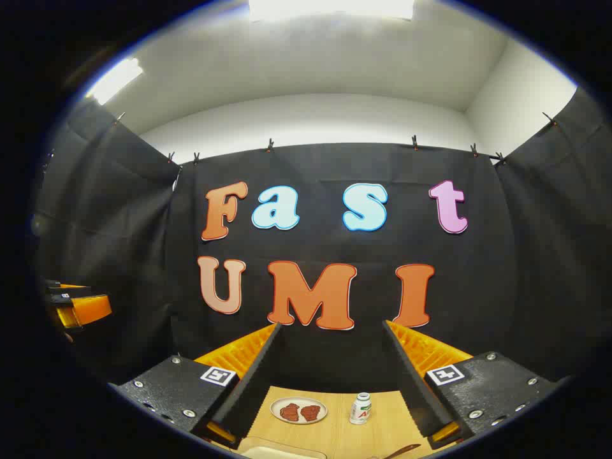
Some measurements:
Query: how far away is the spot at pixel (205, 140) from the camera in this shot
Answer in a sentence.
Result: The spot at pixel (205, 140) appears at a camera distance of 171.1 centimeters.
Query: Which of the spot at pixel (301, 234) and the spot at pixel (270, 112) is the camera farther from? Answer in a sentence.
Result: Checking the spot at pixel (301, 234) against the spot at pixel (270, 112), the farther from the camera turns out to be the spot at pixel (270, 112).
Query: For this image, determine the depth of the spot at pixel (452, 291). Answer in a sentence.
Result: The camera's distance to the spot at pixel (452, 291) comes out to 63.1 centimeters.
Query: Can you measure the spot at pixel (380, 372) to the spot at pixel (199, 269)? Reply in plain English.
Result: Straight-line distance, the spot at pixel (380, 372) to the spot at pixel (199, 269): 99.1 centimeters.
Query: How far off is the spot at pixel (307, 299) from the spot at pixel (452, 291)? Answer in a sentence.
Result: The Euclidean distance from the spot at pixel (452, 291) to the spot at pixel (307, 299) measures 59.8 centimeters.
